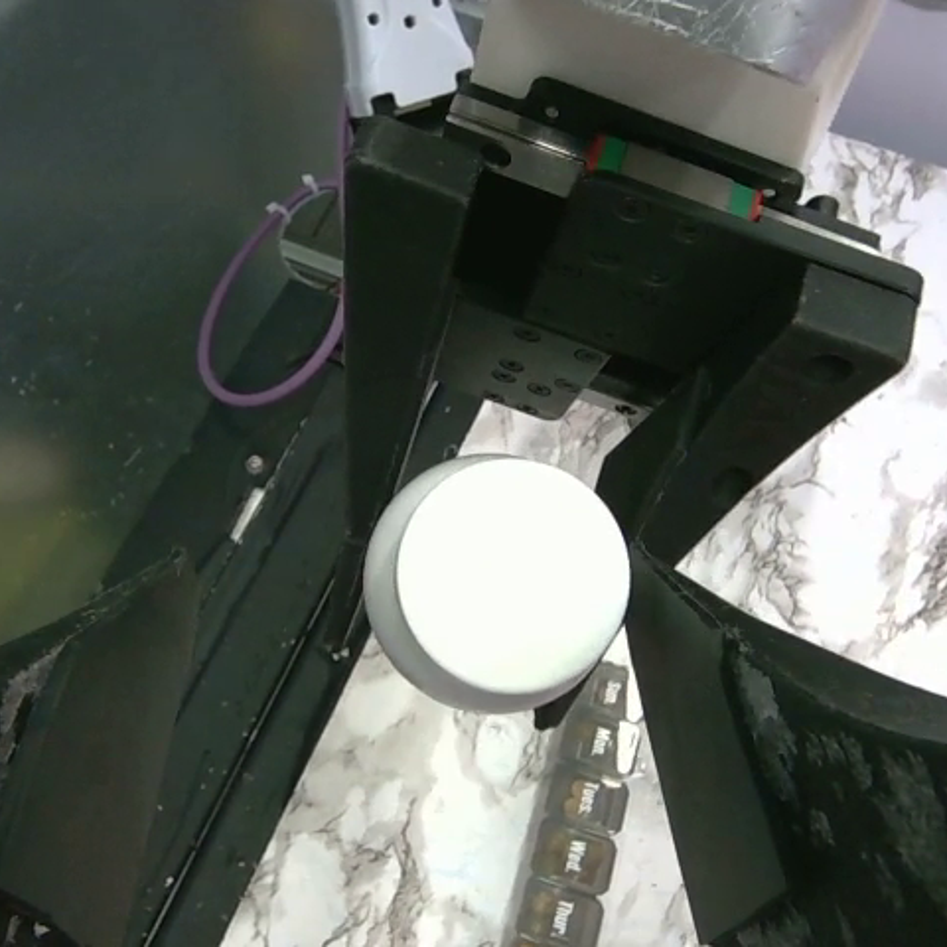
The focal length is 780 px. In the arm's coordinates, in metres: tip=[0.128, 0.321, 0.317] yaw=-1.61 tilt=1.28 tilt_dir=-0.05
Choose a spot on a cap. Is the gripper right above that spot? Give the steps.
Cap: pixel (498, 579)
Spot straight below the gripper: (405, 580)
Error right in the picture ≈ 0.015 m
Error up in the picture ≈ -0.006 m
Picture right, in the arm's axes = (cos(yaw), sin(yaw)) = (cos(-1.61), sin(-1.61)) = (-0.039, -0.999)
Picture up, in the arm's axes = (-sin(yaw), cos(yaw)) = (0.999, -0.039)
Move = error right × picture right + error up × picture up = 0.015 × (-0.039, -0.999) + (-0.006) × (0.999, -0.039) = (-0.007, -0.015) m
New position = tip + move = (0.128, 0.321) + (-0.007, -0.015) = (0.121, 0.306) m
Length of the move = √((-0.007)² + (-0.015)²) = 0.017 m
Lined up (within 0.02 m)? 0.017 < 0.02, so yes
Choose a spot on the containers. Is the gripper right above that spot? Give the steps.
Containers: pixel (579, 829)
Spot straight below the gripper: (405, 580)
Error right in the picture ≈ 0.084 m
Error up in the picture ≈ -0.051 m
Picture right, in the arm's axes = (cos(yaw), sin(yaw)) = (cos(-1.61), sin(-1.61)) = (-0.039, -0.999)
Picture up, in the arm's axes = (-sin(yaw), cos(yaw)) = (0.999, -0.039)
Move = error right × picture right + error up × picture up = 0.084 × (-0.039, -0.999) + (-0.051) × (0.999, -0.039) = (-0.054, -0.082) m
New position = tip + move = (0.128, 0.321) + (-0.054, -0.082) = (0.074, 0.239) m
Length of the move = √((-0.054)² + (-0.082)²) = 0.098 m
Lined up (within 0.02 m)? 0.098 ≥ 0.02, so no
